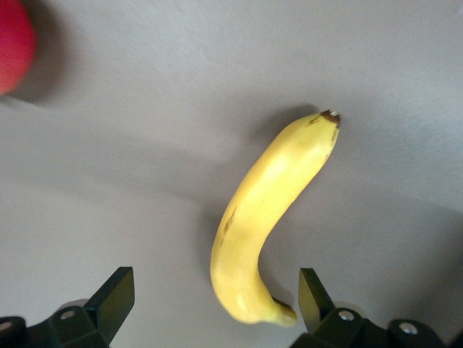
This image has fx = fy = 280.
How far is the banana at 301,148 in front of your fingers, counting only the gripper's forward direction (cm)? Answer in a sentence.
Along the gripper's pointing direction, the banana at 301,148 lies ahead of the fingertips by 2.1 centimeters.

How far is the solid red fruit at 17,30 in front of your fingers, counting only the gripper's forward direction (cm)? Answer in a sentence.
Along the gripper's pointing direction, the solid red fruit at 17,30 lies ahead of the fingertips by 1.9 centimeters.

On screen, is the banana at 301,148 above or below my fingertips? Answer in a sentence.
In the camera image, the banana at 301,148 is above the fingertips.

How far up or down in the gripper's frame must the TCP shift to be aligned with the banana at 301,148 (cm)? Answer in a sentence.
For the arm to point straight at the banana at 301,148, its up/down shift in gripper coordinates is 7.9 centimeters up.

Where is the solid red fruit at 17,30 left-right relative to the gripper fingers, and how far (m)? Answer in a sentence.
The off-center distance of the solid red fruit at 17,30 from the gripper centerline is 0.122 meters to the left.

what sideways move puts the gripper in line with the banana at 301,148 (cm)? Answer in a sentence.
The sideways correction needed to align the end effector with the banana at 301,148 is 5.3 centimeters to the right.

